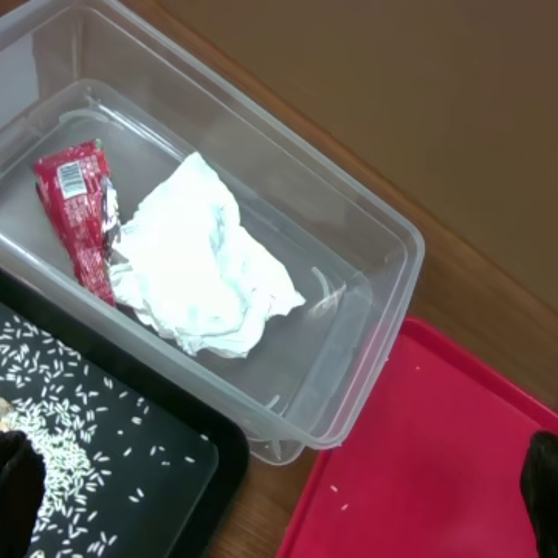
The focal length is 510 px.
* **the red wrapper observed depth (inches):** 14.3
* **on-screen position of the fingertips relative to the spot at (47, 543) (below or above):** above
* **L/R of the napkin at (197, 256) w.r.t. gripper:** left
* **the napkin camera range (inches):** 15.0
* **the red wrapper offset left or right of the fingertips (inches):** 5.9 to the left
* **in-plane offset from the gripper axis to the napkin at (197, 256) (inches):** 2.6 to the left / 3.1 down
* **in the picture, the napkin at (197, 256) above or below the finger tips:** above
